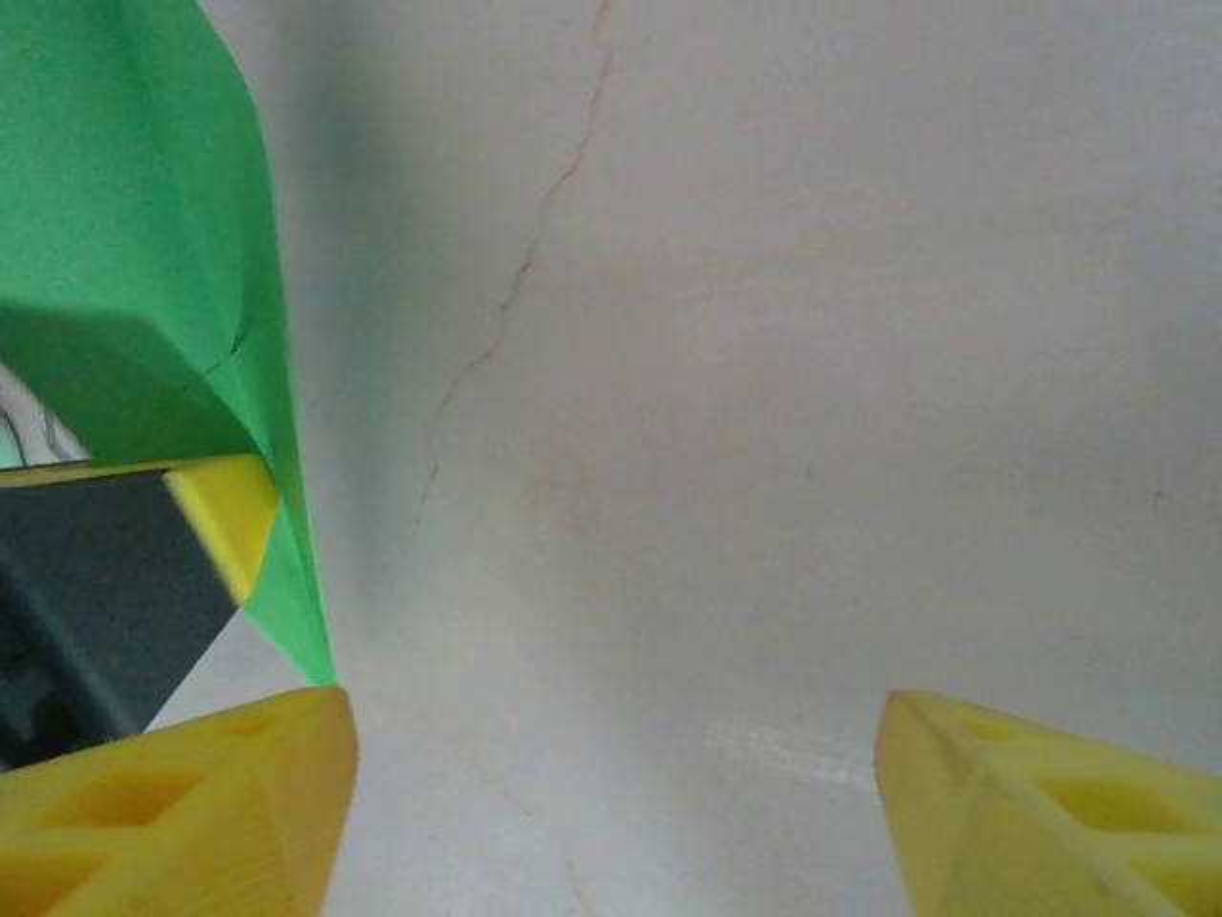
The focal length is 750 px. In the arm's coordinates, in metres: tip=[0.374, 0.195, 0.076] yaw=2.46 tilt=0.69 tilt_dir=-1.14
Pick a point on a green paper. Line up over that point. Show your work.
Green paper: pixel (142, 287)
Where the gripper would land: (813, 588)
Offset right in the picture ~ -0.150 m
Offset up in the picture ~ 0.058 m
Picture right, in the arm's axes = (cos(yaw), sin(yaw)) = (cos(2.46), sin(2.46)) = (-0.777, 0.630)
Picture up, in the arm's axes = (-sin(yaw), cos(yaw)) = (-0.630, -0.777)
Move = offset right * picture right + offset up * picture up = -0.150 * (-0.777, 0.630) + 0.058 * (-0.630, -0.777) = (0.080, -0.140) m
Goal = tip + move = (0.374, 0.195) + (0.080, -0.140) = (0.454, 0.055) m
Distance to move = sqrt(0.080**2 + (-0.140)**2) = 0.161 m
Already lined up (within 0.02 m)? 0.161 >= 0.02, so no
